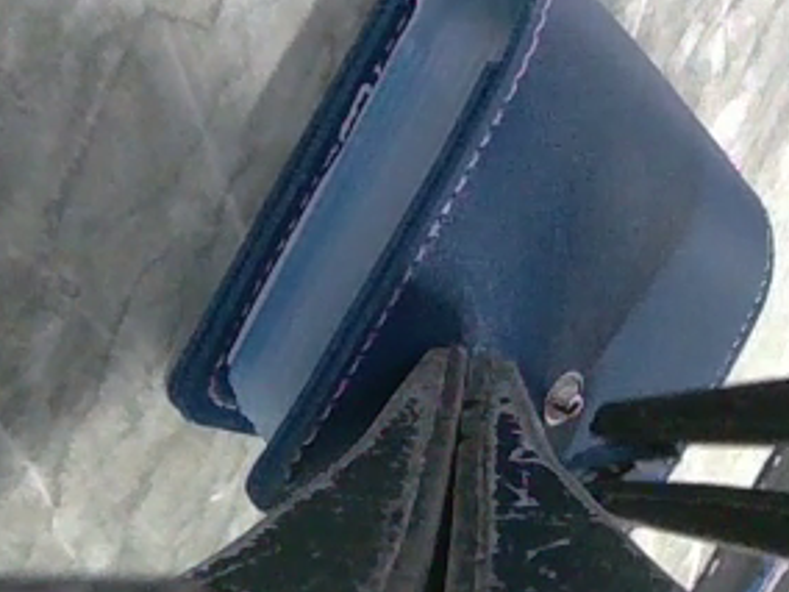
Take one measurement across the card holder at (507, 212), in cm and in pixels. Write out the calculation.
Physical size ≈ 7.3 cm
Edge pixels: (239, 429), (665, 82)
Size in the image = √((665 − 239)² + (429 − 82)²) = 549 px
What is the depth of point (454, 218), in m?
0.137
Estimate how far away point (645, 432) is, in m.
0.164
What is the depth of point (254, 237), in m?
0.145
